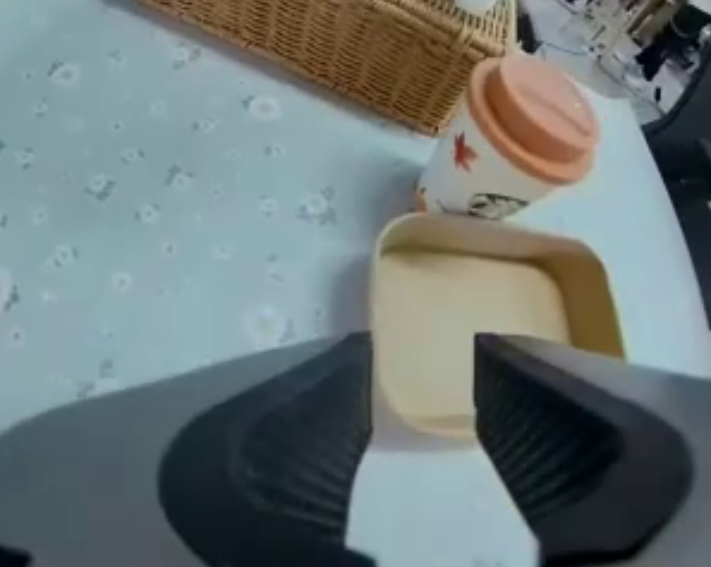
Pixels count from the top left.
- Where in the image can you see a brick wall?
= not found
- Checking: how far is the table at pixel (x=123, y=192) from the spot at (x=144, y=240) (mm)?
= 34
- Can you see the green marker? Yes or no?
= no
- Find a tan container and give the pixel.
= (x=491, y=307)
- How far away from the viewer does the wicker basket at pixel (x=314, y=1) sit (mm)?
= 197
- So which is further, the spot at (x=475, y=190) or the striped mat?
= not in frame
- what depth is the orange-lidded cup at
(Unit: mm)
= 148
